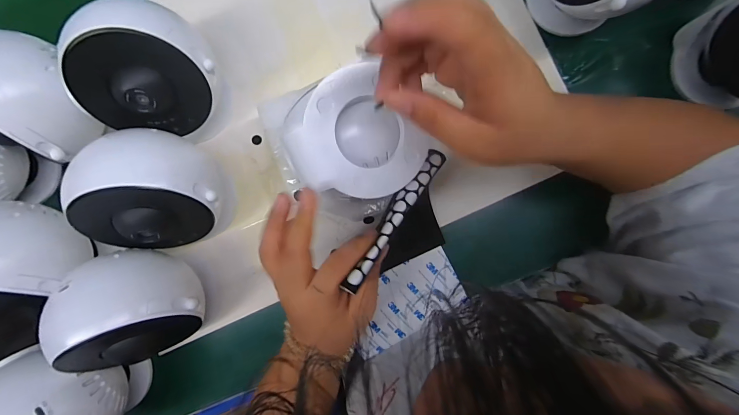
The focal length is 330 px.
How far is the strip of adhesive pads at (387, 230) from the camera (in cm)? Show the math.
Edges: (438, 150), (342, 290)
Physical size: about 11.8 cm
Apparent size = sqrt((438 - 342)^2 + (290 - 150)^2) = 170 px
Distance = focal length * physical size / apparent size = 330 * 11.8 / 170 = 22.9 cm
